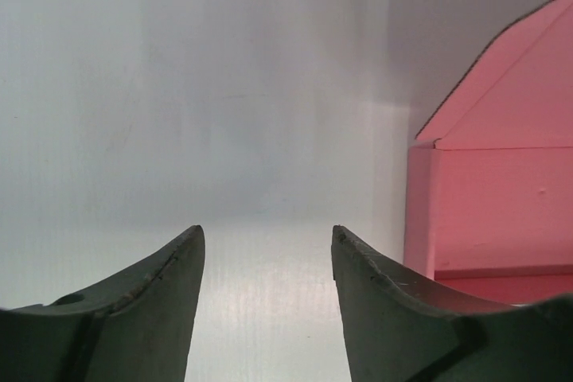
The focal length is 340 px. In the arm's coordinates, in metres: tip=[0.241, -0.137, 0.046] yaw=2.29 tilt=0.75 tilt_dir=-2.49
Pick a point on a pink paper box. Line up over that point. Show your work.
Pink paper box: pixel (506, 211)
Where the gripper would land: (263, 215)
Gap right in the picture ≈ 0.140 m
Gap up in the picture ≈ 0.000 m
Picture right, in the arm's axes = (cos(yaw), sin(yaw)) = (cos(2.29), sin(2.29)) = (-0.659, 0.752)
Picture up, in the arm's axes = (-sin(yaw), cos(yaw)) = (-0.752, -0.659)
Move = gap right × picture right + gap up × picture up = 0.140 × (-0.659, 0.752) + 0.000 × (-0.752, -0.659) = (-0.092, 0.105) m
New position = tip + move = (0.241, -0.137) + (-0.092, 0.105) = (0.149, -0.032) m
Length of the move = √((-0.092)² + 0.105²) = 0.140 m
Lined up before the move (within 0.02 m)? 0.140 ≥ 0.02, so no
